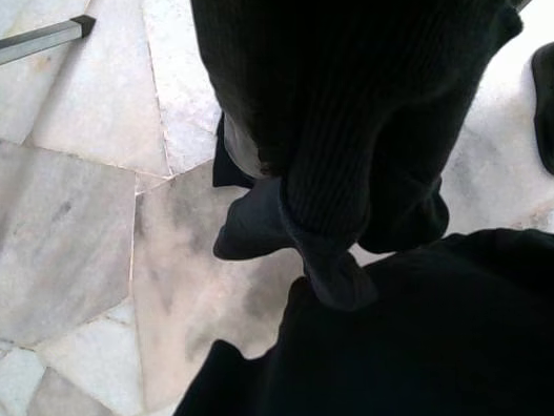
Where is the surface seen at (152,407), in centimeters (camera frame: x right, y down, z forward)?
(-18.5, 29.8, 62.7)

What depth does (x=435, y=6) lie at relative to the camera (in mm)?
66

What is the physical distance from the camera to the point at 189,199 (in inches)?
24.34

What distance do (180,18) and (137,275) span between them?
388 millimetres

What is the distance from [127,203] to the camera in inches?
24.73

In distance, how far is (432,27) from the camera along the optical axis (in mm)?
69

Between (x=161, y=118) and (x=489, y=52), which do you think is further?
(x=161, y=118)

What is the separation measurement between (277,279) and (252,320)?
0.070 meters

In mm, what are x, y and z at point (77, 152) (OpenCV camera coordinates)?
(-302, -84, 636)

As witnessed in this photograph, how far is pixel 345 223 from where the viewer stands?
0.073 metres

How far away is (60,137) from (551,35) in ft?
2.394

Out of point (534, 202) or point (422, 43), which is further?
point (534, 202)

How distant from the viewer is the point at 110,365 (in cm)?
63.5

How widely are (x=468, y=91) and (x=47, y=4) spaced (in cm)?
72.6

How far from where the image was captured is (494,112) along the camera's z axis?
575 millimetres

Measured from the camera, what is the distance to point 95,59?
2.060 ft

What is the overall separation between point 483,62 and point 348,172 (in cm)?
4.0

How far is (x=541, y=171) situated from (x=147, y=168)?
56.5 centimetres

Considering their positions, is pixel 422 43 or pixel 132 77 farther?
pixel 132 77

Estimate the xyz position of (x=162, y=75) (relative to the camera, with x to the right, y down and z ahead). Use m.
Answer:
(-0.170, -0.197, 0.620)

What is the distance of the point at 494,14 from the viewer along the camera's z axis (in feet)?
0.243
